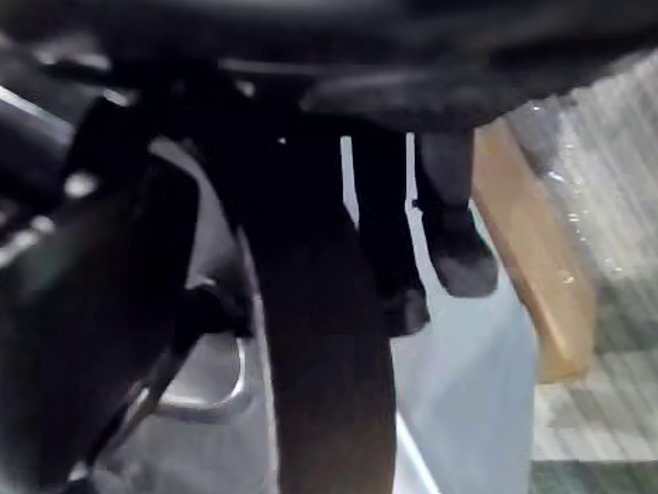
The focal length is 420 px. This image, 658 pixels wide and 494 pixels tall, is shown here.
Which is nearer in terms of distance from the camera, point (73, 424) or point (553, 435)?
point (73, 424)

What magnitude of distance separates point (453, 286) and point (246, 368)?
0.203 feet

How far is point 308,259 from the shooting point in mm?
74

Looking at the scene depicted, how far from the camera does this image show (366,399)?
0.263ft

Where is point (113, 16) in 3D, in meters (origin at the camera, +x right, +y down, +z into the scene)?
(-0.024, -0.025, 0.045)

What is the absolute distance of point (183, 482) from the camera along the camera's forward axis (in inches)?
5.53

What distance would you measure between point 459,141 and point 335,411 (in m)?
0.072

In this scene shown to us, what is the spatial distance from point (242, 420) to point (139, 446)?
0.040 metres

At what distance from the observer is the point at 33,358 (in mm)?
50

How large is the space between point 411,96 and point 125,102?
3.8 cm

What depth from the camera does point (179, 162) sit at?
0.063 metres

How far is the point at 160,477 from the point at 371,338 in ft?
0.341

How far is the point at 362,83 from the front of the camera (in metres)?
0.056

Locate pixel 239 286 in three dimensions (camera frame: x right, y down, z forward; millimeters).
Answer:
(-16, 7, 75)

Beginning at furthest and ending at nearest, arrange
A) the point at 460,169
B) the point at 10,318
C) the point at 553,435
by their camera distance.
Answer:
the point at 553,435, the point at 460,169, the point at 10,318

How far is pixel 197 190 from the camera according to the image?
6.8cm

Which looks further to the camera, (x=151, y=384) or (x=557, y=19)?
(x=151, y=384)

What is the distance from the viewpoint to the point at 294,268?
0.071 metres

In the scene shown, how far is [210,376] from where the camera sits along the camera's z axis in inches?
4.26

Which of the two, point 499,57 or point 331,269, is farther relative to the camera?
point 331,269

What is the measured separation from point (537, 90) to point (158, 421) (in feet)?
0.457

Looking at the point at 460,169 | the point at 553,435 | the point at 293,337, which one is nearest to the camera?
the point at 293,337

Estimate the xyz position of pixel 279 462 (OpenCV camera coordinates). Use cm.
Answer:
(-0.7, 3.0, 6.1)
